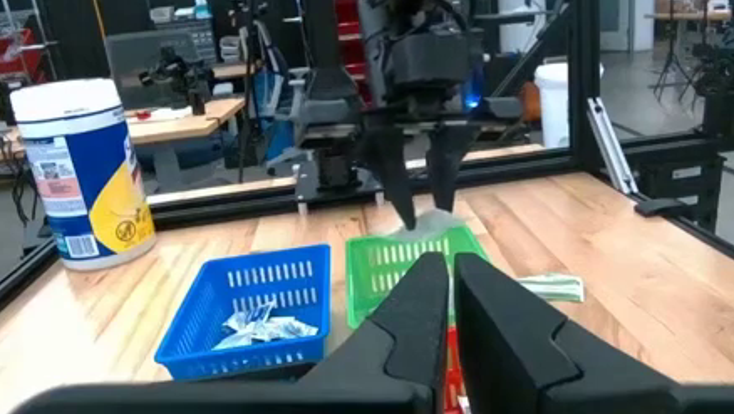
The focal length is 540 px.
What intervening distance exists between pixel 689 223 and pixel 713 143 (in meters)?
0.256

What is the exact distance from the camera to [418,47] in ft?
1.179

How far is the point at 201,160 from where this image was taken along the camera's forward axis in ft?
6.740

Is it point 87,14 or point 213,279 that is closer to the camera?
point 213,279

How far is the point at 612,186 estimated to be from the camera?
687mm

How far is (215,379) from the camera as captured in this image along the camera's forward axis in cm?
34.5

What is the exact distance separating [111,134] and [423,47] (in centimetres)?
39.8

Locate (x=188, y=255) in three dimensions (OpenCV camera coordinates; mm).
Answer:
(-204, 55, 641)

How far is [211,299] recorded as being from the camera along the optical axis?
471 millimetres

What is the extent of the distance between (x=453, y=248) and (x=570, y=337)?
42.0cm

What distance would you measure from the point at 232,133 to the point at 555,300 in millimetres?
1858

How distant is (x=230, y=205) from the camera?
29.59 inches

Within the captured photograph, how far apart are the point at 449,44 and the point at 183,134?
1.496 meters

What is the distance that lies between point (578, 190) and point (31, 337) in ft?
2.044

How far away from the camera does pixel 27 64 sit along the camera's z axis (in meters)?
3.073

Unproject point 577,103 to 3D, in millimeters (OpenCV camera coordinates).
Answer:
(294, -145, 734)

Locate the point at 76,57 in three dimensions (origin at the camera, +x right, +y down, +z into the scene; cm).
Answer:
(-177.0, -91.5, 338.7)

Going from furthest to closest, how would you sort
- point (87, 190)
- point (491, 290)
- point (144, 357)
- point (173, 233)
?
1. point (173, 233)
2. point (87, 190)
3. point (144, 357)
4. point (491, 290)

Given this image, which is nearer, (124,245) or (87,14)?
(124,245)

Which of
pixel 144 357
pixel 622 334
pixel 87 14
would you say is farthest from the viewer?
pixel 87 14

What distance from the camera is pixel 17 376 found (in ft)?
1.484

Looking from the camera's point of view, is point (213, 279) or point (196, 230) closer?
point (213, 279)

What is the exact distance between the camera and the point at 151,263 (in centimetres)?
63.2
